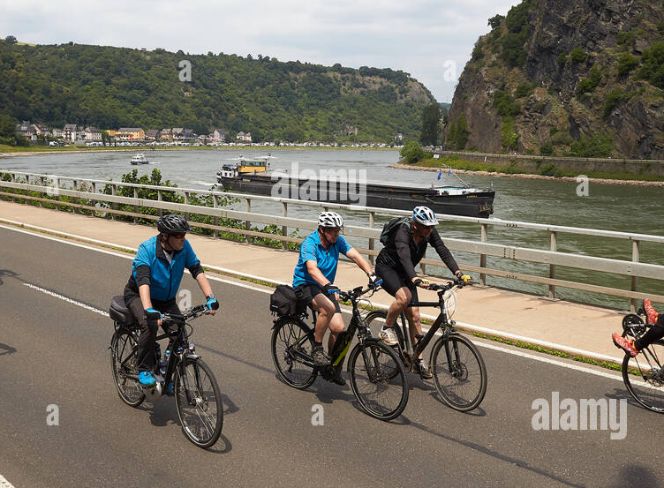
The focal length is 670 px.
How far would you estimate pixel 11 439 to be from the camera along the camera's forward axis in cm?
589

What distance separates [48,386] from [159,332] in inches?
68.4

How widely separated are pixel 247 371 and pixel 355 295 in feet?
6.57

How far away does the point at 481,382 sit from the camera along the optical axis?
662cm

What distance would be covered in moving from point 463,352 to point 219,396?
8.20 feet

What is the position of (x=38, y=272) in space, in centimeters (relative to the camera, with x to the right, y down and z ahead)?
(-597, 57, 1357)

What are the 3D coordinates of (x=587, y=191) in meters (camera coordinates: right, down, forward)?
(28.77, -5.98, 76.28)

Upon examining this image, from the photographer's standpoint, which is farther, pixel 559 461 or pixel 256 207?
pixel 256 207

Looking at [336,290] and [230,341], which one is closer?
[336,290]

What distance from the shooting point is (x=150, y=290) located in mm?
5954

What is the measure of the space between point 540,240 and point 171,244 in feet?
108

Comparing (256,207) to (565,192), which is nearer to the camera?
(256,207)

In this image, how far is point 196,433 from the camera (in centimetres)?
586

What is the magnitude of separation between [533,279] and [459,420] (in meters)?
5.88

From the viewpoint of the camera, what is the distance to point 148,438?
19.7ft

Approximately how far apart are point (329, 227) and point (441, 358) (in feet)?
5.73

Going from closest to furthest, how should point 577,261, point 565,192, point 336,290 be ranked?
point 336,290 → point 577,261 → point 565,192

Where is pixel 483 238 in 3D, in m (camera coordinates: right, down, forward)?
(2.87, -0.10, 12.83)

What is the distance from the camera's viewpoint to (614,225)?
44.9 meters

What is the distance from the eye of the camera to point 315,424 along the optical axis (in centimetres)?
639

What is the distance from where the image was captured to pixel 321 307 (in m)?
6.80

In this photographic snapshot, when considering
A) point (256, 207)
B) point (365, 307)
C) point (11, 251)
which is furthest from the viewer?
point (256, 207)

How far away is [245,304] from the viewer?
36.6 ft
